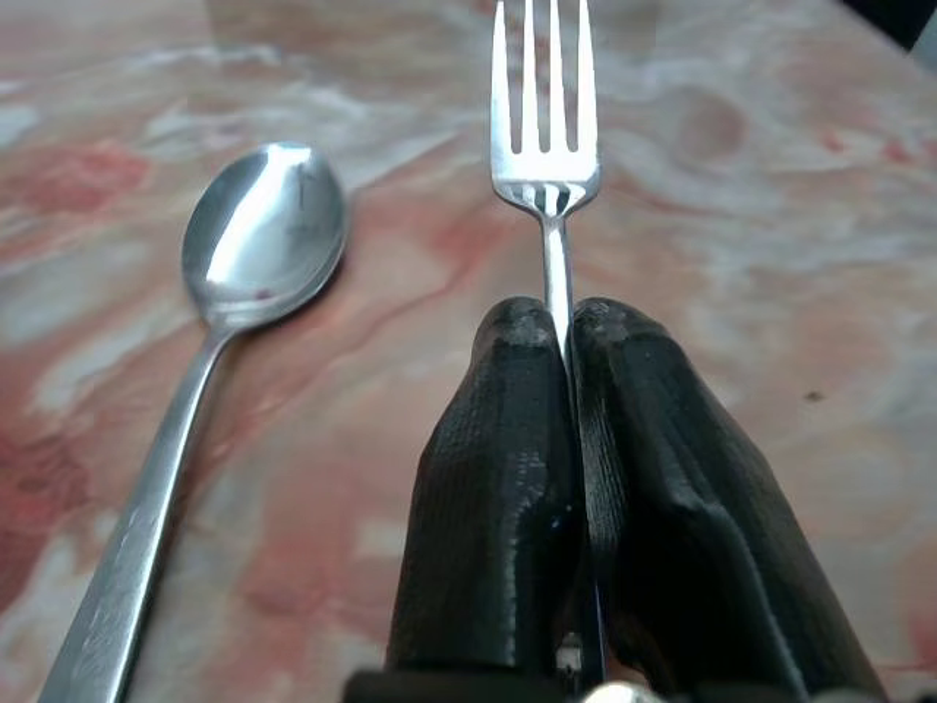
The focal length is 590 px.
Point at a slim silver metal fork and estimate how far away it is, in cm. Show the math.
Location: (554, 182)
Edges: (495, 191), (598, 191)
Span in the image = 598 - 495 = 103 px
Real span ≈ 2.7 cm
Distance = focal length × real span / span in the image = 590 × 2.7 / 103 = 15.5 cm
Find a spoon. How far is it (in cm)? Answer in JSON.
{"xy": [265, 233], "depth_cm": 17.8}
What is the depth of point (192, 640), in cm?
9.6
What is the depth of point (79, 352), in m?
0.13
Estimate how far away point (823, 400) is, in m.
0.13
